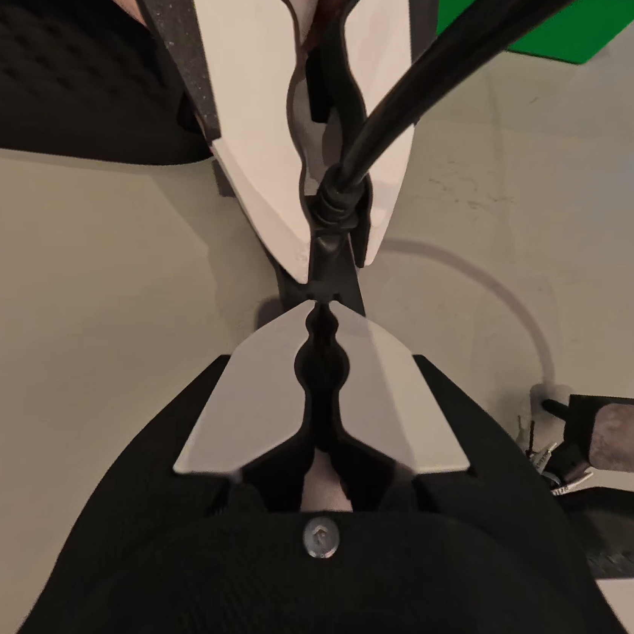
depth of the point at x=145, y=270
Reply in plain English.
The depth is 16.2 centimeters.
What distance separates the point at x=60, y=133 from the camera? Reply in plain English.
15.9 centimeters from the camera.
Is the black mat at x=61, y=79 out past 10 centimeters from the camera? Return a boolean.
true
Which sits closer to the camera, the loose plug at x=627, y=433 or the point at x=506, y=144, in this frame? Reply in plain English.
the loose plug at x=627, y=433
